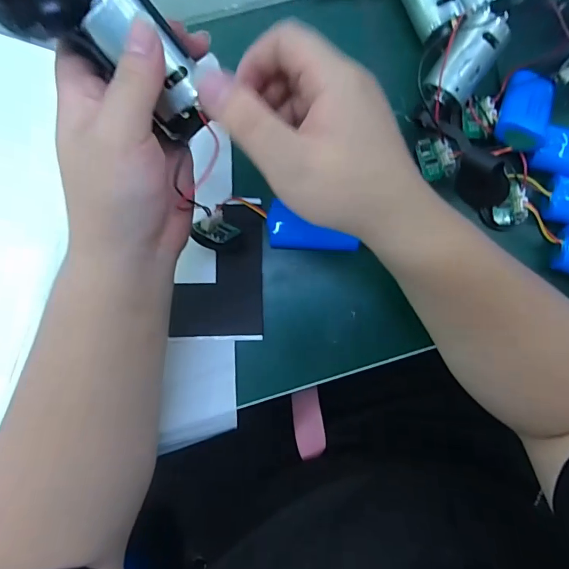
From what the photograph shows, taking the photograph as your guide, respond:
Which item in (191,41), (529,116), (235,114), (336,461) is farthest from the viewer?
(336,461)

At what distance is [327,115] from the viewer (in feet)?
0.639

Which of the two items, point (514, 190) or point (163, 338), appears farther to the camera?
point (514, 190)

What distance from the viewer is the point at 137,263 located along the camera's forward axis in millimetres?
219

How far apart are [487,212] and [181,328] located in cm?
25.1

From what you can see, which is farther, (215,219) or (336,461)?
(336,461)

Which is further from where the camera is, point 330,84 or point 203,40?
point 203,40

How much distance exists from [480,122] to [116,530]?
0.383m

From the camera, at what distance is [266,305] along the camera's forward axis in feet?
1.034

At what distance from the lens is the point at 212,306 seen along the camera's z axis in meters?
0.312

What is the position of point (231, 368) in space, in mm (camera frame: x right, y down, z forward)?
(-40, 62, 309)

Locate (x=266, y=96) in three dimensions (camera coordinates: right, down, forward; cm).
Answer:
(-1.1, -10.9, 23.5)

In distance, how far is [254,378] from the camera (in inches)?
12.40

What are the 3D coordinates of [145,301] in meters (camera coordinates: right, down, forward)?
(-0.078, 0.010, 0.236)

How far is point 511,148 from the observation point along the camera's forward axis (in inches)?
11.36

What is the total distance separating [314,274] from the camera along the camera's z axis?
1.039 feet

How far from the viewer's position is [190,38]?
238mm

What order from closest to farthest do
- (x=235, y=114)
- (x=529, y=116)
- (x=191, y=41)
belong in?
(x=235, y=114), (x=191, y=41), (x=529, y=116)

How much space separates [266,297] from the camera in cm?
31.6

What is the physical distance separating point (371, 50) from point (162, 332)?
28.4 cm

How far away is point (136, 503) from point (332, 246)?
0.224 m

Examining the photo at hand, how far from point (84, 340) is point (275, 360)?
136 mm
